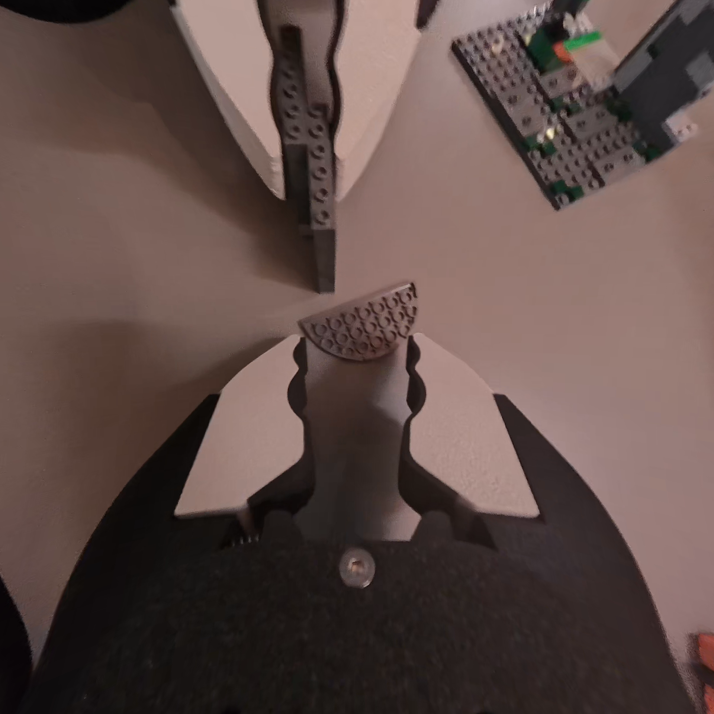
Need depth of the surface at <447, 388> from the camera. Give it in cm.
9.5
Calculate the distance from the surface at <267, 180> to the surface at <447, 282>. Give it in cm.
10.4
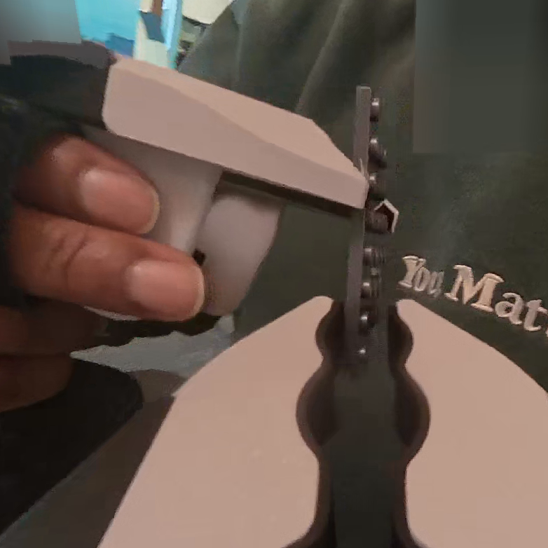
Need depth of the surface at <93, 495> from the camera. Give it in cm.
7.7
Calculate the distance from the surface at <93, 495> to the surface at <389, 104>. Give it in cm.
26.0
